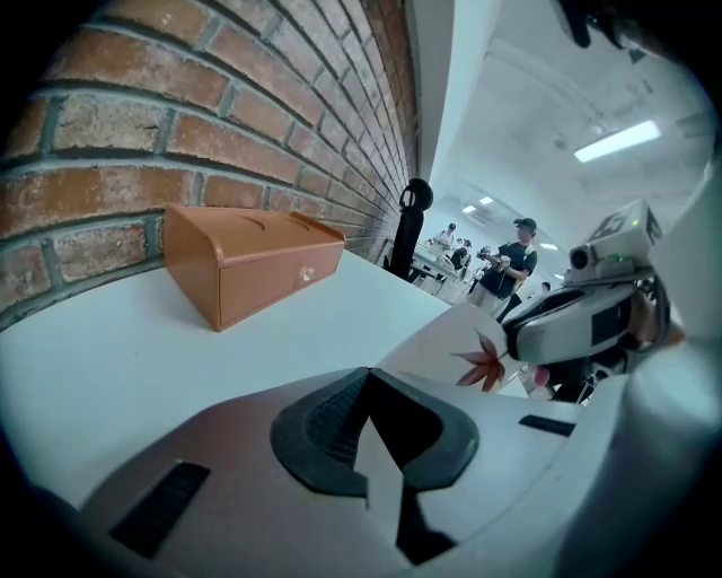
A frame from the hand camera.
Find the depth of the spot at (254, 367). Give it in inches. 4.6 in.
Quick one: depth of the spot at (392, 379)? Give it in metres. 0.092 m.
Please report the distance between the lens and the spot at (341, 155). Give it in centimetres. 36.8 cm.
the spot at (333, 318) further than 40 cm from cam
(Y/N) N.
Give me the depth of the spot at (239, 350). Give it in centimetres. 12.3 cm.
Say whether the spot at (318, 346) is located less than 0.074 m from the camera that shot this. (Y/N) N.
